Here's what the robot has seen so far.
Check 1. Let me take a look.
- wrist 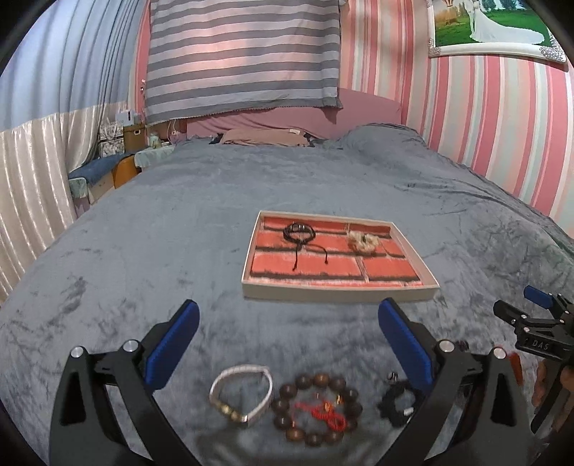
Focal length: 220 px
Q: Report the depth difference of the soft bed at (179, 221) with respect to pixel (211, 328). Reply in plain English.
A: Around 0.236 m deeper.
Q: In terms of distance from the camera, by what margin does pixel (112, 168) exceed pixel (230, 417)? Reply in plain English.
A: Depth difference is 1.200 m.
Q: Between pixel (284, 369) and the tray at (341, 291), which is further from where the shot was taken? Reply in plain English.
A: The tray at (341, 291), by depth.
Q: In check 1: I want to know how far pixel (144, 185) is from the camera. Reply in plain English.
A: About 0.709 m from the camera.
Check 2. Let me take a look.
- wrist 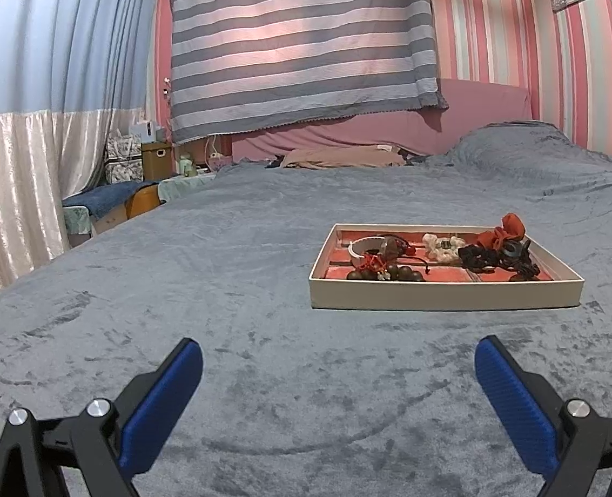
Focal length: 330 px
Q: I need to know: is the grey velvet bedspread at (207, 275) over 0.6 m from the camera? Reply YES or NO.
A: NO.
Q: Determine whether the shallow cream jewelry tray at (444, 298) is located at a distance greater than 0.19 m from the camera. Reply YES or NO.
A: YES.
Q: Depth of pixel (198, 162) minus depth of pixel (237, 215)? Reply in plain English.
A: 1.364 m, approximately.
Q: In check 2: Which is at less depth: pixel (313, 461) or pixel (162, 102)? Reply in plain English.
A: I'd say pixel (313, 461).
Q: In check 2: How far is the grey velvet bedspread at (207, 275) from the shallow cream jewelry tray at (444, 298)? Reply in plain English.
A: Around 0.321 m.
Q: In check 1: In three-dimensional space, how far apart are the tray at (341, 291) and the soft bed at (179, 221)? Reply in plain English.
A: Estimated: 0.410 m.
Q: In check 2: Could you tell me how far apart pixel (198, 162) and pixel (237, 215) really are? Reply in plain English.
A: 1.567 m
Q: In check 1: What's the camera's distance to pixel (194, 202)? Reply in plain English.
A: Approximately 0.599 m.
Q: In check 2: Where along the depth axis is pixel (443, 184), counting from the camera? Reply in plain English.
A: The depth is 1.107 m.
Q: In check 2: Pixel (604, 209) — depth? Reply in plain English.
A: About 0.526 m from the camera.
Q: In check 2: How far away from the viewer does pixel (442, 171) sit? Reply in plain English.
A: Close to 1.428 m.
